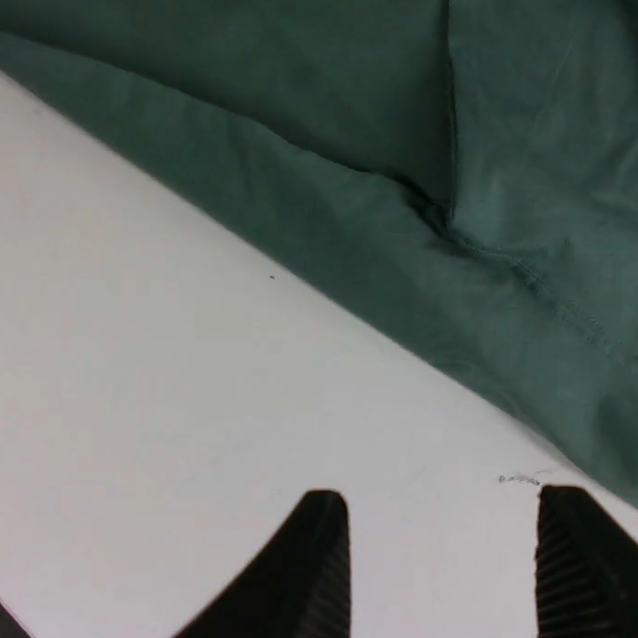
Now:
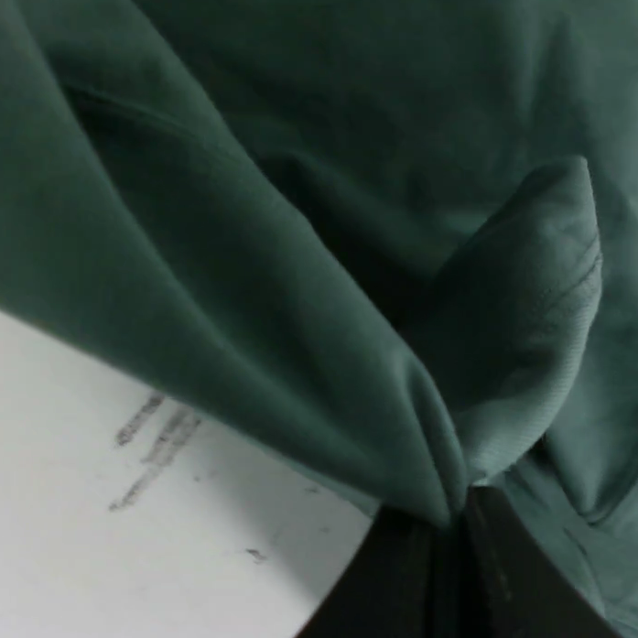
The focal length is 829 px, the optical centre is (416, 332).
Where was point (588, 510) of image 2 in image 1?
out of view
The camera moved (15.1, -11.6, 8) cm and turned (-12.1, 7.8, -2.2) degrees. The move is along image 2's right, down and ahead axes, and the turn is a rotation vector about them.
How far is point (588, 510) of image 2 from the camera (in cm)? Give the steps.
Same point in image 1: out of view, so can't triangulate
Estimated depth ≈ 26.5 cm
